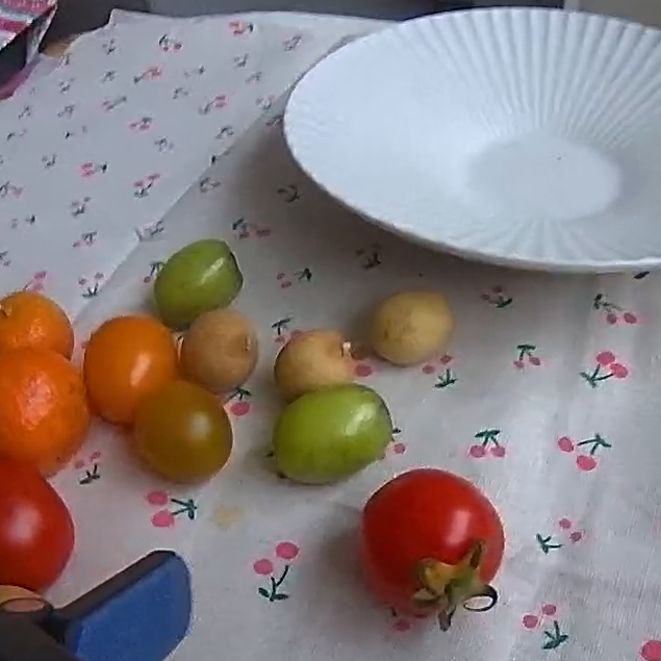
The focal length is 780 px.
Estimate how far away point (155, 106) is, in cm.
39.9
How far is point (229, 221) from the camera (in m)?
0.317
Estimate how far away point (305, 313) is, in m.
0.279
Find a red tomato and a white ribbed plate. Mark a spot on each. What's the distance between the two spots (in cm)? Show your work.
Red tomato: pixel (433, 541), depth ≈ 18.1 cm
White ribbed plate: pixel (508, 137), depth ≈ 34.3 cm
Offset in the image plane ≈ 15.3 cm
Depth offset = 34.3 - 18.1 = 16.2 cm
Total distance = √(offset in the image plane² + depth offset²) = √(15.3² + 16.2²) = 22.3 cm
